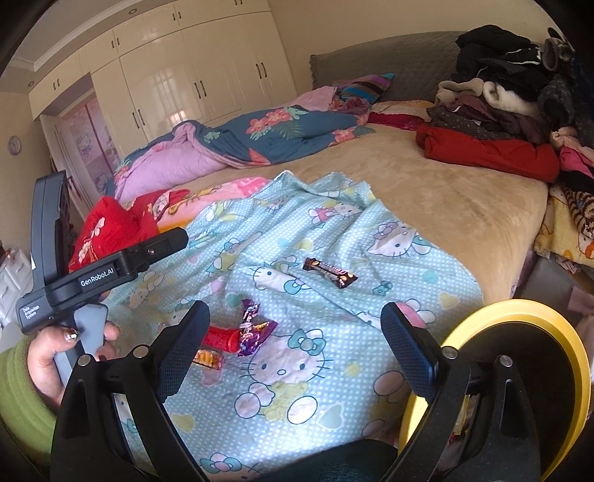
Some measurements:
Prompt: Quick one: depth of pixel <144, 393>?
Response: 5.0 centimetres.

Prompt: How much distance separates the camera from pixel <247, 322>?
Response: 26.8 centimetres.

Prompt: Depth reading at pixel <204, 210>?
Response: 55.5 centimetres.

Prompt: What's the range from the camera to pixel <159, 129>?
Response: 207.6 centimetres.

